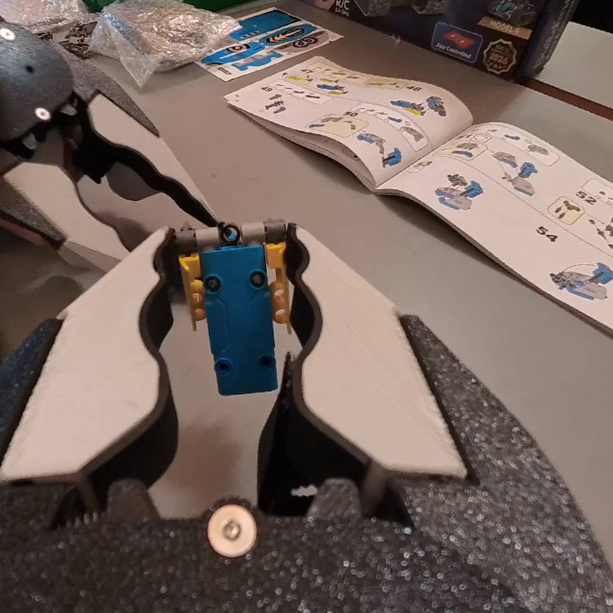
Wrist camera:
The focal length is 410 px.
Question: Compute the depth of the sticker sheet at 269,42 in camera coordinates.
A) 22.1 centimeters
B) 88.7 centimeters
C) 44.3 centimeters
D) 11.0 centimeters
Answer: C)

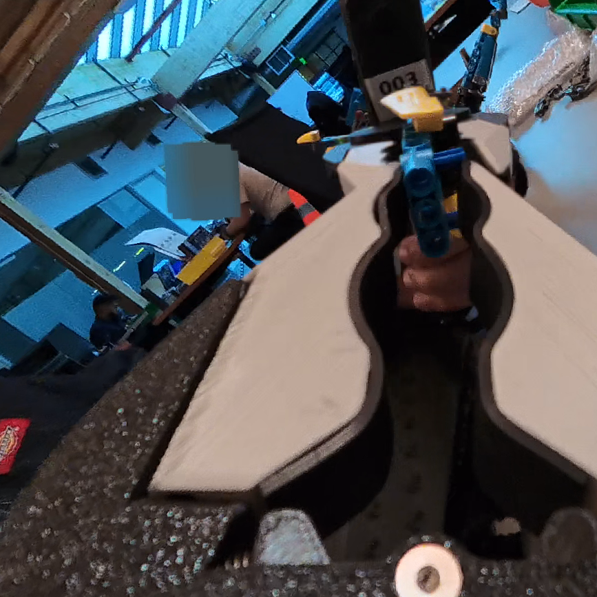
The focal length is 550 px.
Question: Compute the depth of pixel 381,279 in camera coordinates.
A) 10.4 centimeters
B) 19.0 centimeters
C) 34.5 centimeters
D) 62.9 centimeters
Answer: A)

